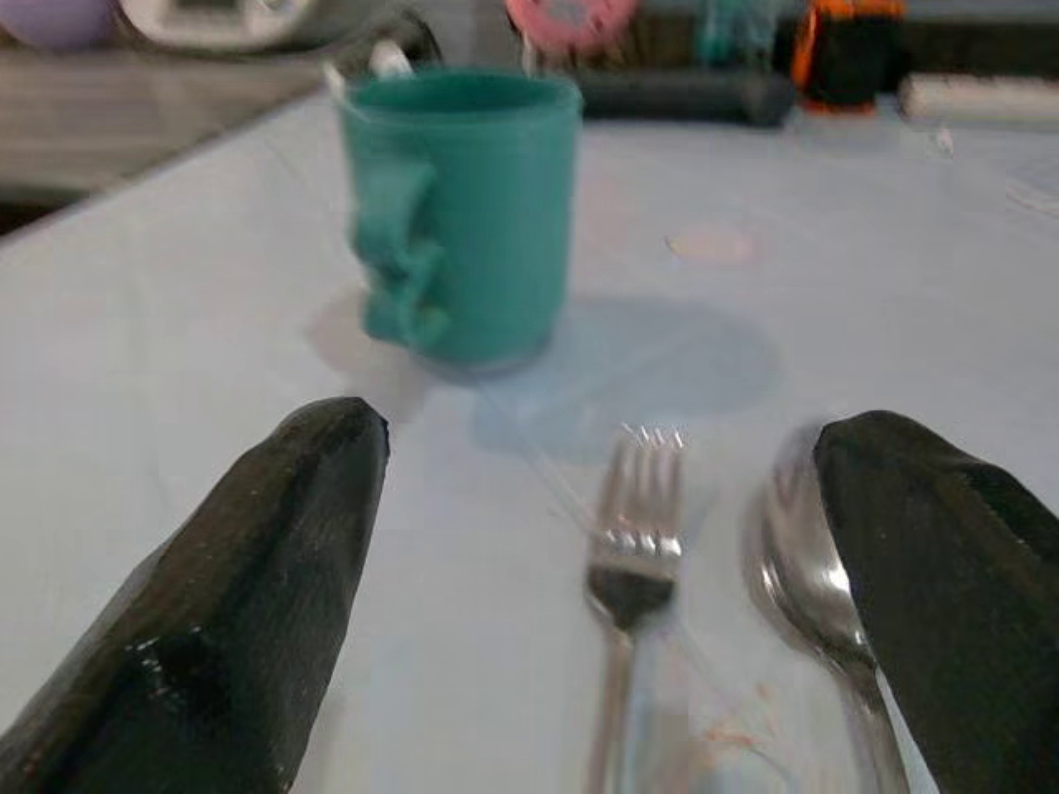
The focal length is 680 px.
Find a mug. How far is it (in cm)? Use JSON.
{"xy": [450, 157], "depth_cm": 19.3}
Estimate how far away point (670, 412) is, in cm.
23.8
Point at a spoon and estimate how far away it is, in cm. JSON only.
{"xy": [800, 566], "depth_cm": 17.7}
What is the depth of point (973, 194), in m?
0.416
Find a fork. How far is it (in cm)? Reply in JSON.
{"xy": [634, 550], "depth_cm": 18.7}
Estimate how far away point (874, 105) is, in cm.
56.7
